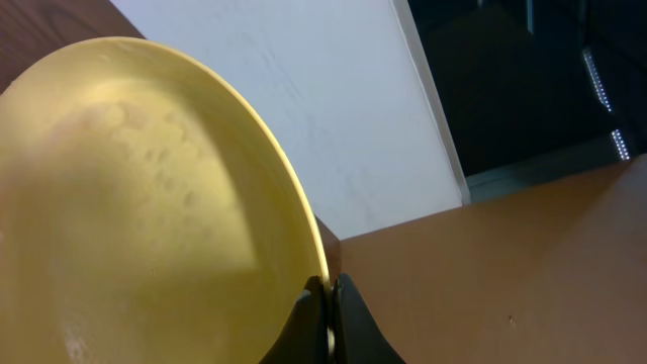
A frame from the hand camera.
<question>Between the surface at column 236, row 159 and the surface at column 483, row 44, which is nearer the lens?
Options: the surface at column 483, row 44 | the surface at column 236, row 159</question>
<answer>the surface at column 236, row 159</answer>
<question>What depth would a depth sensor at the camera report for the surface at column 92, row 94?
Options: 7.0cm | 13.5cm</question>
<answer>13.5cm</answer>
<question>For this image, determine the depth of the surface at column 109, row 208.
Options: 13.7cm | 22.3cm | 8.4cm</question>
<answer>13.7cm</answer>
